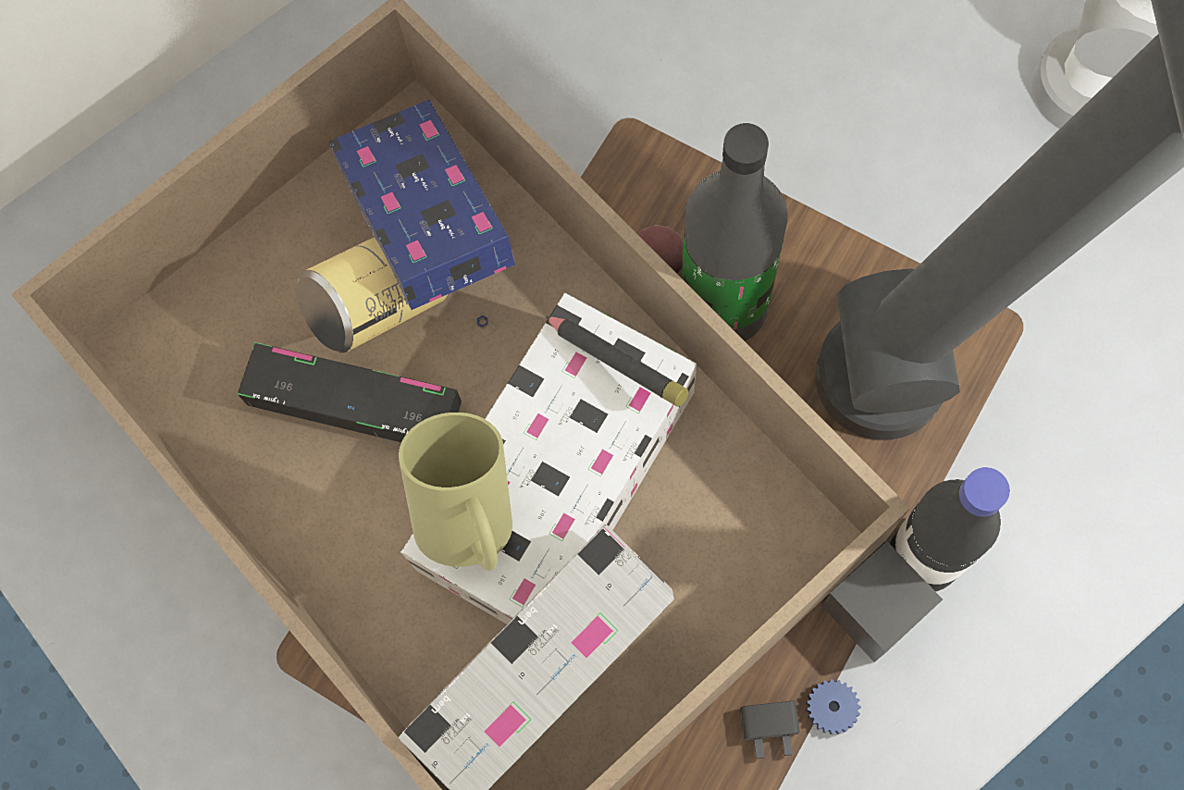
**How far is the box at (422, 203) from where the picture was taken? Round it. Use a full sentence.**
In this image, the depth of the box at (422, 203) is roughly 47 inches.

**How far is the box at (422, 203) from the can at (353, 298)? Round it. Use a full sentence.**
Measured point to point, the box at (422, 203) and the can at (353, 298) are 4 inches apart.

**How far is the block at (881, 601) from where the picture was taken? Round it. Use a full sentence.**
Measured from the camera, the block at (881, 601) is 44 inches away.

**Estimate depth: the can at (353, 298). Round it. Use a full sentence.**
The can at (353, 298) sits 46 inches from the camera.

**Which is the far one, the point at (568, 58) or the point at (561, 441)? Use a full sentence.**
Checking the point at (568, 58) against the point at (561, 441), the farther from the camera turns out to be the point at (568, 58).

